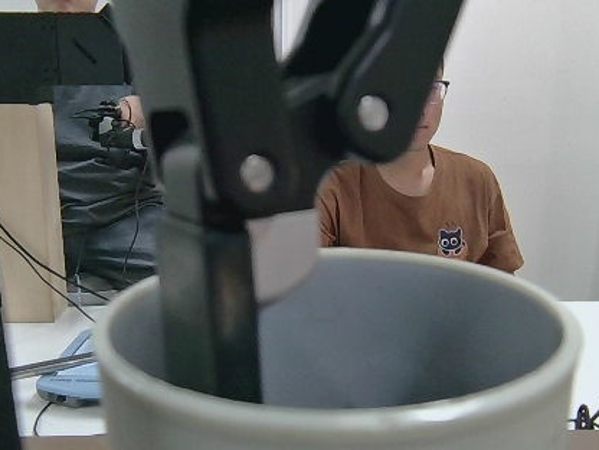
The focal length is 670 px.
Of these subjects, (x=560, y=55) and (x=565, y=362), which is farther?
(x=560, y=55)

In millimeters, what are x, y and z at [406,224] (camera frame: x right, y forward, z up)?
(238, 1495, 1)

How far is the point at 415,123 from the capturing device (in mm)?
131

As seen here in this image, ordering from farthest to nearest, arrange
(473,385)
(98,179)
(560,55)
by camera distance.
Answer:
(560,55)
(98,179)
(473,385)

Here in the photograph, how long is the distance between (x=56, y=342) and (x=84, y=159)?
532 mm

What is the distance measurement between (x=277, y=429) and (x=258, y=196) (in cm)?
4.5

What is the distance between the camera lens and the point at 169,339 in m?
0.123

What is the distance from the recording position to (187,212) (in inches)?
4.81

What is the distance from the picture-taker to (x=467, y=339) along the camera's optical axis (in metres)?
0.151

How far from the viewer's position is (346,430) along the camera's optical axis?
3.37 inches

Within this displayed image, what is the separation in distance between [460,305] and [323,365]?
1.44 inches

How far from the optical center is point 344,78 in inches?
4.92

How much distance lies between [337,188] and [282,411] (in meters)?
1.405

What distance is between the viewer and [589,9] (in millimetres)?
2464

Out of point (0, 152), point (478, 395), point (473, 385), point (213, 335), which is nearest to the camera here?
point (478, 395)

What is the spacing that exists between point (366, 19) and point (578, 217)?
273.9 centimetres

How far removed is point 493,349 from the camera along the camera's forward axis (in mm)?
147

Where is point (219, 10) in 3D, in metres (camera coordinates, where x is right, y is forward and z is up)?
(-0.013, 0.110, 0.035)

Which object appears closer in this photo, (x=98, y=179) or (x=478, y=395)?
(x=478, y=395)

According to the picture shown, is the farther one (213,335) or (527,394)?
(213,335)

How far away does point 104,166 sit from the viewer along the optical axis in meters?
1.513

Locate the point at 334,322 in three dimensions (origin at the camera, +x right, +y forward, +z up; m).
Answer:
(0.009, 0.165, -0.024)

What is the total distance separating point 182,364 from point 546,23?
8.651 feet
